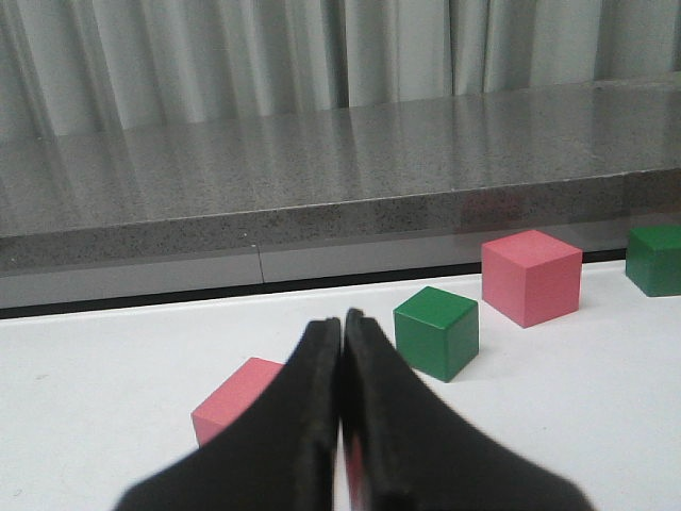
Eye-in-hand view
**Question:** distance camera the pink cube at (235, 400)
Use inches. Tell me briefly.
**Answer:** Along the camera's viewing axis, the pink cube at (235, 400) is 12.7 in out.

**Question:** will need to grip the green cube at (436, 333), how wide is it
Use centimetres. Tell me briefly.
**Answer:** To grasp the green cube at (436, 333), the gripper must open about 6.7 cm.

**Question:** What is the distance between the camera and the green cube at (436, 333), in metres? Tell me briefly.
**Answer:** The camera sees the green cube at (436, 333) at a depth of 0.394 m.

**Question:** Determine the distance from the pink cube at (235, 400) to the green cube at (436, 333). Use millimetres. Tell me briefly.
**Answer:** The distance from the pink cube at (235, 400) to the green cube at (436, 333) is 157 mm.

